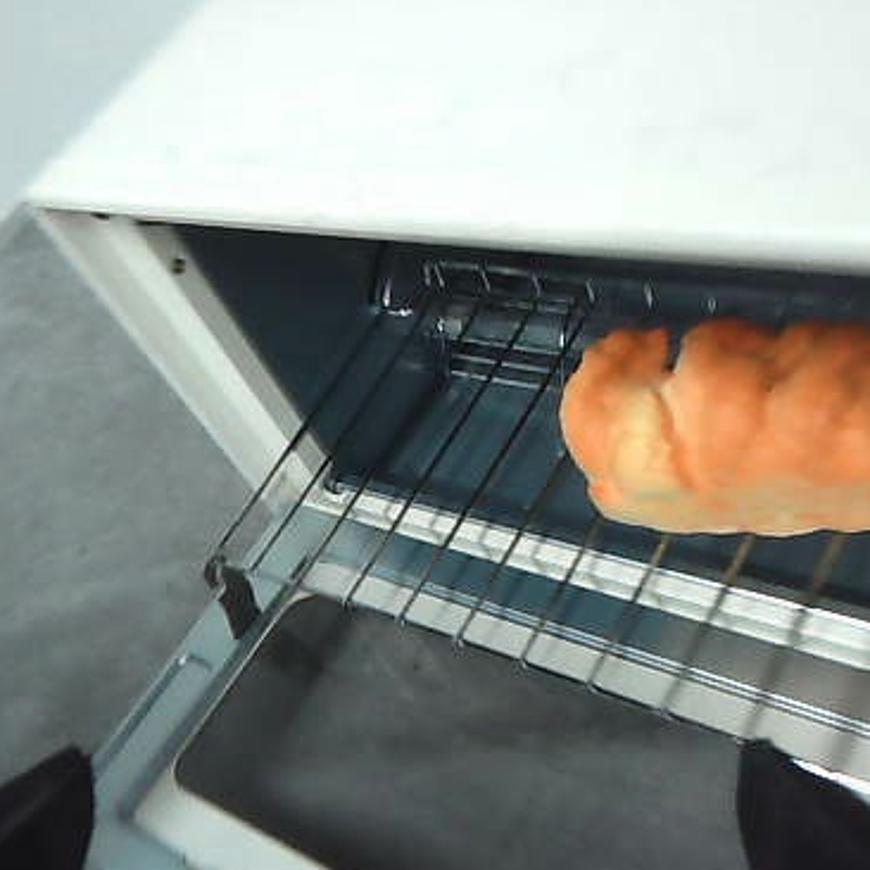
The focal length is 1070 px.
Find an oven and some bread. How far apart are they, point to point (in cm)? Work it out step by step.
Oven: at (657, 96), depth ≈ 22.6 cm
Bread: at (771, 424), depth ≈ 27.2 cm
Gap in the image plane ≈ 7.6 cm
Depth gap = 27.2 - 22.6 = 4.6 cm
Total distance = sqrt(gap in the image plane^2 + depth gap^2) = sqrt(7.6^2 + 4.6^2) = 8.9 cm
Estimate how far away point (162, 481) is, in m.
0.551
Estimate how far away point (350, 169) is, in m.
0.261
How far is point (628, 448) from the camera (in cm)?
29.6
